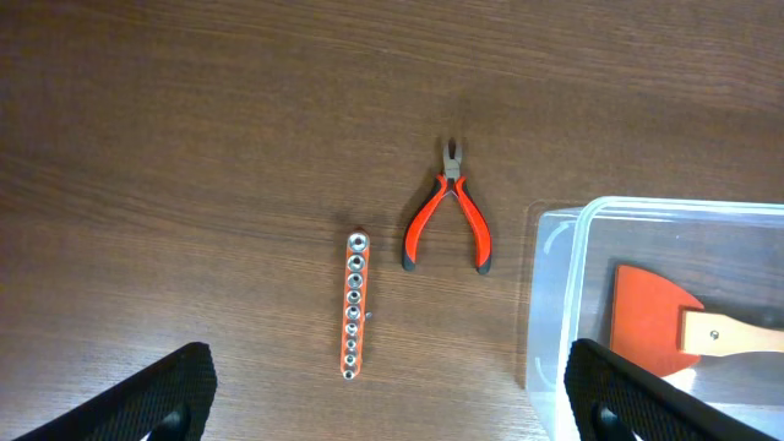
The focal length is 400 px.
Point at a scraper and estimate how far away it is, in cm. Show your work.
Location: (665, 332)
Opposite edges: (672, 372), (703, 304)
Size in the image = √((703 - 672)² + (372 - 304)²) = 75 px
Actual size ≈ 6.2 cm
Distance from the camera = focal length × actual size / size in the image = 400 × 6.2 / 75 = 33.1 cm
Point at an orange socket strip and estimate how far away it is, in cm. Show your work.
Location: (358, 245)
Opposite edges: (350, 379), (358, 230)
Size in the image = √((358 - 350)² + (379 - 230)²) = 149 px
Actual size ≈ 12.5 cm
Distance from the camera = focal length × actual size / size in the image = 400 × 12.5 / 149 = 33.6 cm
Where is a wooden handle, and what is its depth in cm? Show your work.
Location: (717, 336)
Opposite edges: (731, 353), (734, 319)
Size in the image = √((734 - 731)² + (353 - 319)²) = 34 px
Actual size ≈ 2.8 cm
Distance from the camera = focal length × actual size / size in the image = 400 × 2.8 / 34 = 32.9 cm
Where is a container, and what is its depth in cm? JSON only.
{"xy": [708, 244], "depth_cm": 33.8}
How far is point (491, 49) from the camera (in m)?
0.331
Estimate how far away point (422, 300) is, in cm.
33.7
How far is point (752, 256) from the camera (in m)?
0.339
